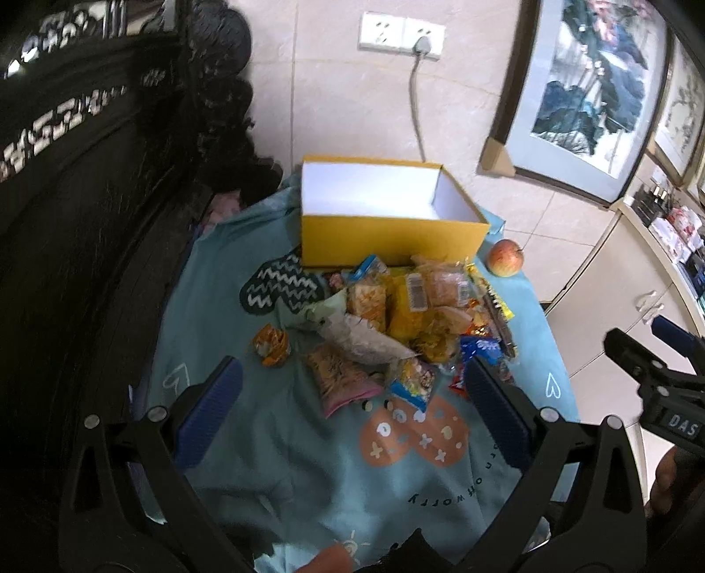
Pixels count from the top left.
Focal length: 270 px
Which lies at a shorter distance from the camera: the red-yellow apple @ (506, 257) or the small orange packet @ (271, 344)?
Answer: I'd say the small orange packet.
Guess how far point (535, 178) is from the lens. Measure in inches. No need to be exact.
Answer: About 23 in from the camera.
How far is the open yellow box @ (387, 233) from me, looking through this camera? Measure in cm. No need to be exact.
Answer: Close to 42 cm.
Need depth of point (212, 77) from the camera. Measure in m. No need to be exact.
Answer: 0.35 m.
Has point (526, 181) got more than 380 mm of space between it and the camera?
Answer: yes
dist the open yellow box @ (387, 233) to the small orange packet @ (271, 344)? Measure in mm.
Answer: Looks like 238 mm.
